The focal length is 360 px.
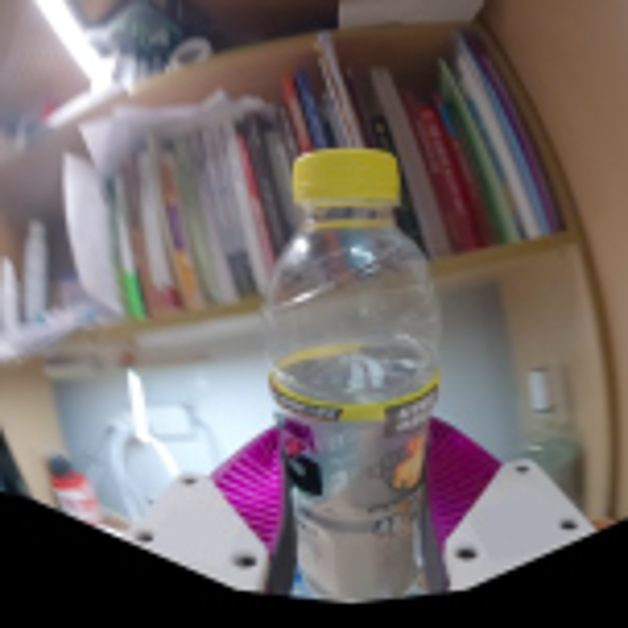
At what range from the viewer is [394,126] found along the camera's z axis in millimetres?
399

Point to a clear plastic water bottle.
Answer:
(353, 353)

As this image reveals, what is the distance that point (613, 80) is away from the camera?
0.675 ft

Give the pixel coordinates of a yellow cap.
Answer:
(349, 179)

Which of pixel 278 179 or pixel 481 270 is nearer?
pixel 481 270

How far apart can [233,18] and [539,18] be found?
1.727 ft

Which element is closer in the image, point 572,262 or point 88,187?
point 572,262

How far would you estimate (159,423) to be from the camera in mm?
773

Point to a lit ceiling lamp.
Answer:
(64, 22)

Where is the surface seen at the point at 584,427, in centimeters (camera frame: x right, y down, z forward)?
(35.2, 16.6, 36.3)

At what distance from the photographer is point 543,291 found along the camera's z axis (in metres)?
0.442

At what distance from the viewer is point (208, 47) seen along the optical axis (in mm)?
433

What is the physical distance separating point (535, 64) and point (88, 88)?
0.791m

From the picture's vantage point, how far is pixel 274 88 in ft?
1.608

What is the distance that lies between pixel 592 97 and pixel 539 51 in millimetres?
120

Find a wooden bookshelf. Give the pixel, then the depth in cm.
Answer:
[547,254], 35.6 cm

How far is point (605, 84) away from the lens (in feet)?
0.724

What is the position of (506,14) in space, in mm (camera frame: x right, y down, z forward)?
(272, -437, 330)

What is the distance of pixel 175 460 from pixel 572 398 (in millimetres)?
807

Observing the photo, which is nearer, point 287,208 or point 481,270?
point 481,270

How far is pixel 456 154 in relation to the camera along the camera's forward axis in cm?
42.5
